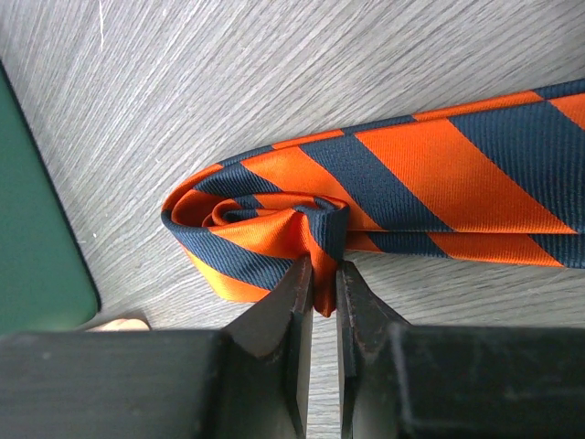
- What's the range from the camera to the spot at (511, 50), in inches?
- Maybe 3.9 in.
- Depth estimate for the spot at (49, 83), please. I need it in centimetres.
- About 29.6 cm.
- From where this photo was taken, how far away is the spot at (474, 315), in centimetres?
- It's about 12.9 cm away.
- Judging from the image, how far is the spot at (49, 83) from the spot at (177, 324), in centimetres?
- Roughly 19.4 cm in a straight line.
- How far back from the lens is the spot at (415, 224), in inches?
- About 4.8 in from the camera.
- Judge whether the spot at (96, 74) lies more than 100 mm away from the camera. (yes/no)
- Yes
